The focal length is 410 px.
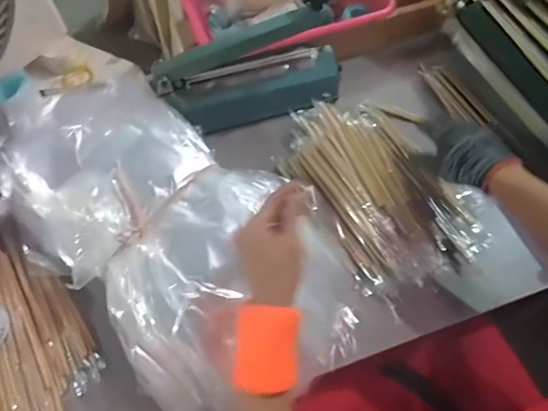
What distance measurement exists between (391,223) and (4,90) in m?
0.57

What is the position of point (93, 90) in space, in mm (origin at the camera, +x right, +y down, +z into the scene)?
(-281, -178, 622)

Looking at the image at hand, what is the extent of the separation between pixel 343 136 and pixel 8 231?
1.664 feet

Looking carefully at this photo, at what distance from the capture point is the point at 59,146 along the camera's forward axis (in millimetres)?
547

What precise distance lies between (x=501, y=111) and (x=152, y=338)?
0.62 metres

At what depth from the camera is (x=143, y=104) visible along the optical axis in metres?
0.58

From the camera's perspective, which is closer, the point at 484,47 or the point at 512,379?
the point at 512,379

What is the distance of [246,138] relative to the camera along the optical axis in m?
0.66

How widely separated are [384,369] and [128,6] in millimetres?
1460

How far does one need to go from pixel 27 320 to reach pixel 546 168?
784 millimetres

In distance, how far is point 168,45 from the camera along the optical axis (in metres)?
1.26

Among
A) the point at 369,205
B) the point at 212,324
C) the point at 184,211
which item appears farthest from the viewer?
the point at 369,205

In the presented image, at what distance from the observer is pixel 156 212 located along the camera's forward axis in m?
0.51

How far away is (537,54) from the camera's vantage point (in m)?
0.60

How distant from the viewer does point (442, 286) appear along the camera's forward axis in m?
0.54

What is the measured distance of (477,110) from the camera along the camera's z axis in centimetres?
68.6

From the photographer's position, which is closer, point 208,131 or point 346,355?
point 346,355

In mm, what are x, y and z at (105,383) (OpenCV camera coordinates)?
(-203, 214, 483)

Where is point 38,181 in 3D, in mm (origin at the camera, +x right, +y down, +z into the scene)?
(-307, -31, 520)

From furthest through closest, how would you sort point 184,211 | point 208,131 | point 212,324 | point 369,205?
point 208,131
point 369,205
point 184,211
point 212,324

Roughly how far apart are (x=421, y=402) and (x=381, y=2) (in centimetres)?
67.5

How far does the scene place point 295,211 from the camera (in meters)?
0.40
